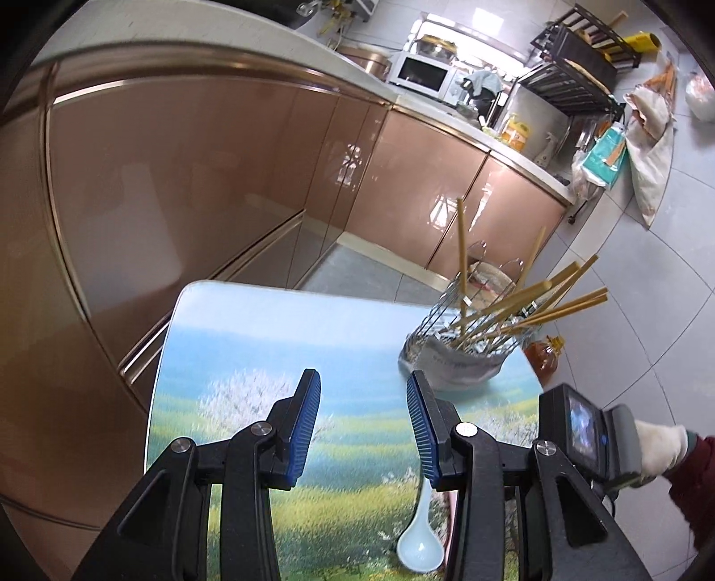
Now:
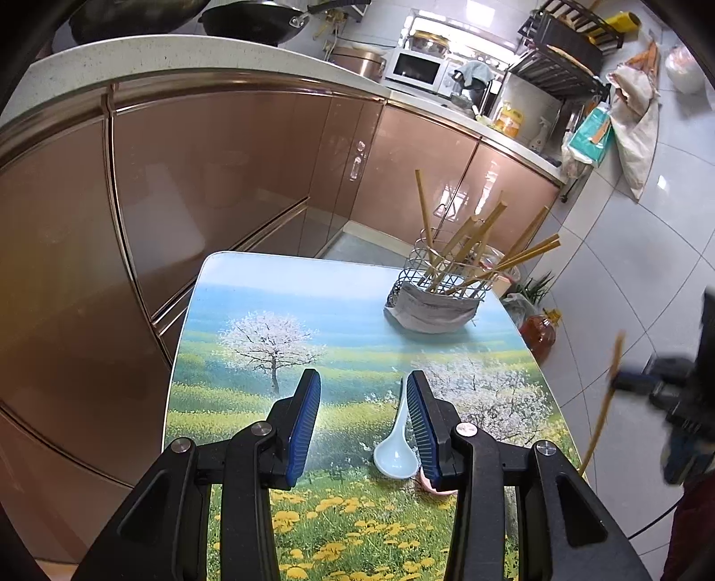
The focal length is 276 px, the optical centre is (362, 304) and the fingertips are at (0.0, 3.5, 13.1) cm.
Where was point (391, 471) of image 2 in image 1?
[415, 564]
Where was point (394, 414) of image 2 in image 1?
[416, 494]
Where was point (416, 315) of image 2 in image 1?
[440, 374]
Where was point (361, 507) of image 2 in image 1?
out of view
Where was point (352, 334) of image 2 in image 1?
[363, 397]
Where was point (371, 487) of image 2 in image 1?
[392, 577]
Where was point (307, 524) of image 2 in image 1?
out of view
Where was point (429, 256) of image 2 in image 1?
[460, 307]
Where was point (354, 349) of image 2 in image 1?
[365, 418]
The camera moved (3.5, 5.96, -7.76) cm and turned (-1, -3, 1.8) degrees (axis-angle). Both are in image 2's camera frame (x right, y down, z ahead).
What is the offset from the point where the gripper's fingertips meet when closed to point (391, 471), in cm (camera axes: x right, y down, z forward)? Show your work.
Match in image 1: (415, 564)
Lens distortion: too large to triangulate
Estimated depth ≈ 23.4 cm
Right of the camera ≈ 2.8 cm
Down from the camera ≈ 16.4 cm
From the fingertips = (right, down, depth) − fingertips = (2.8, 16.4, 23.4) − (0.0, 3.5, 13.1) = (2.8, 12.9, 10.3) cm
Is that point where the fingertips would close? no
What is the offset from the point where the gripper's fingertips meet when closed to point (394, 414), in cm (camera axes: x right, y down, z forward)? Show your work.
Match in image 1: (416, 494)
Lens distortion: too large to triangulate
Estimated depth ≈ 31.3 cm
Right of the camera ≈ 3.9 cm
Down from the camera ≈ 13.2 cm
From the fingertips = (right, down, depth) − fingertips = (3.9, 13.2, 31.3) − (0.0, 3.5, 13.1) = (3.9, 9.7, 18.2) cm
Is that point where the fingertips would close? no
